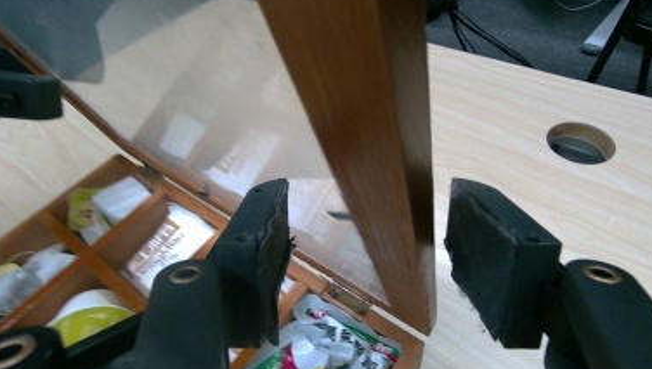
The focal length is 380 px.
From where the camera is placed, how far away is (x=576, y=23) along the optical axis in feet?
5.050

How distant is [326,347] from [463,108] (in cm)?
25.4

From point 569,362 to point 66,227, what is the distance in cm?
28.0

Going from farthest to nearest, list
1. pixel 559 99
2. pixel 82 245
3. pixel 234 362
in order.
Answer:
pixel 559 99, pixel 82 245, pixel 234 362

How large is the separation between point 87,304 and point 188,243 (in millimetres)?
62

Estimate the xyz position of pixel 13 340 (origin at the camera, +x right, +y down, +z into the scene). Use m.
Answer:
(-0.044, 0.022, 0.053)

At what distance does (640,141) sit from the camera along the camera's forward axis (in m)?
0.288

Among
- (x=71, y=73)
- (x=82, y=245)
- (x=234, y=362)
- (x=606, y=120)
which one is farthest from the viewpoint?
(x=606, y=120)

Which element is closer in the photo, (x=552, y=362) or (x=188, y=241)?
(x=552, y=362)

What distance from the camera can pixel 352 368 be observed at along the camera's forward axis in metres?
0.173

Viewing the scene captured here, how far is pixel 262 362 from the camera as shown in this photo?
0.178 m

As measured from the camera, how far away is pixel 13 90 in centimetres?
19.4

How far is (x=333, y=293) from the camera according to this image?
0.190 meters

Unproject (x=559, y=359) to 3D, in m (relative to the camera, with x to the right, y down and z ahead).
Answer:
(0.041, 0.031, 0.065)

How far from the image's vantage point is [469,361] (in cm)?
20.8

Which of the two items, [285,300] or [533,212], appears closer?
[285,300]

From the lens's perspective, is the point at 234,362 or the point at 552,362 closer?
the point at 552,362

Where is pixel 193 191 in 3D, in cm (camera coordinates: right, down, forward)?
(-8.6, 0.4, 24.6)

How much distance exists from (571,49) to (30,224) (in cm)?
173.5

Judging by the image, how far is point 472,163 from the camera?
29.9 cm

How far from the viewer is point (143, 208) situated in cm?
24.8

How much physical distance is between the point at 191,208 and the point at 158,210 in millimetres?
29

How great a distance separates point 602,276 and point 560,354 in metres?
0.016
